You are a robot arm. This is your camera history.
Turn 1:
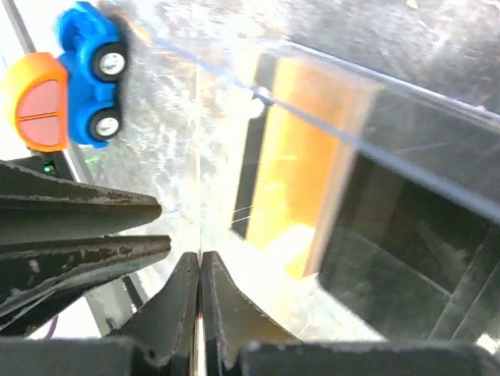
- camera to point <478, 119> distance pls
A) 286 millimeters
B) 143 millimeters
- B
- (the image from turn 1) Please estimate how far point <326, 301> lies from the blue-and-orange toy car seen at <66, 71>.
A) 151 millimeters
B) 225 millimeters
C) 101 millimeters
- B
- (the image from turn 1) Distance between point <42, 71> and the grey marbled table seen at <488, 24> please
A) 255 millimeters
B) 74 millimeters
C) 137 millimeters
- A
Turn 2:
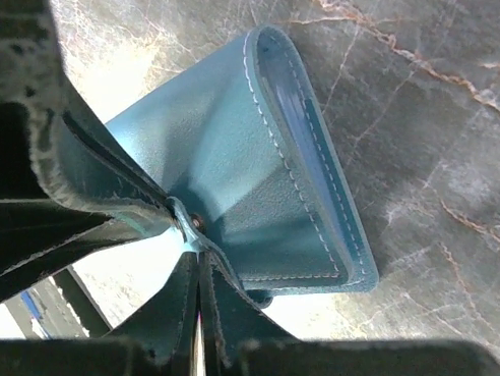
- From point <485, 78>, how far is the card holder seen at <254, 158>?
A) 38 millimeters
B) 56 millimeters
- B
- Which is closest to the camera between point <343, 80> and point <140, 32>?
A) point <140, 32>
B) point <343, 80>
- B
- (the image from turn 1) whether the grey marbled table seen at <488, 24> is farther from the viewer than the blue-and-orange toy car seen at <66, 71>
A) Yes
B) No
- B
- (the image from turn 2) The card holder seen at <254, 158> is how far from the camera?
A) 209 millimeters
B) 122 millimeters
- B
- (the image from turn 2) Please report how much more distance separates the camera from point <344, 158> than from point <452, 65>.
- 23 millimeters
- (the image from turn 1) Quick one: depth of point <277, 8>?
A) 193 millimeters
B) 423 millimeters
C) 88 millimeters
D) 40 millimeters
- A
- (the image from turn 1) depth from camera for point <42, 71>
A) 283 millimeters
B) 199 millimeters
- A
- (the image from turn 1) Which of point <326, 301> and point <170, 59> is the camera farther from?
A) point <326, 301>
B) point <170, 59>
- B
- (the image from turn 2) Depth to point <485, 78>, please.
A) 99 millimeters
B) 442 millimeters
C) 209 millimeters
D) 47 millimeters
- A
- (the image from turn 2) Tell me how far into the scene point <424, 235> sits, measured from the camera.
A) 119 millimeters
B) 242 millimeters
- A
